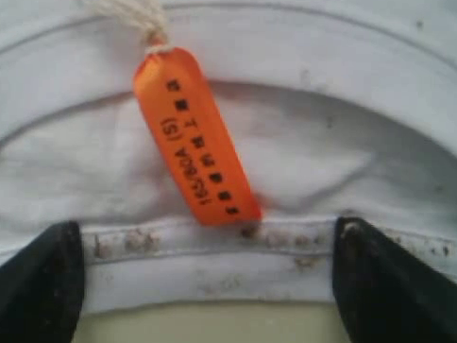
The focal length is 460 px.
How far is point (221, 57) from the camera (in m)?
0.11
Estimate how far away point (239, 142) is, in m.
0.12
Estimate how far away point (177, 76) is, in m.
0.10
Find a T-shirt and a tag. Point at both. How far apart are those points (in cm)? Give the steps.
T-shirt: at (346, 43), depth ≈ 10.8 cm
Tag: at (180, 111), depth ≈ 10.3 cm
Offset across the image ≈ 4.1 cm
Depth offset = 10.8 - 10.3 = 0.5 cm
Straight-line distance = sqrt(offset across the image^2 + depth offset^2) = sqrt(4.1^2 + 0.5^2) = 4.1 cm
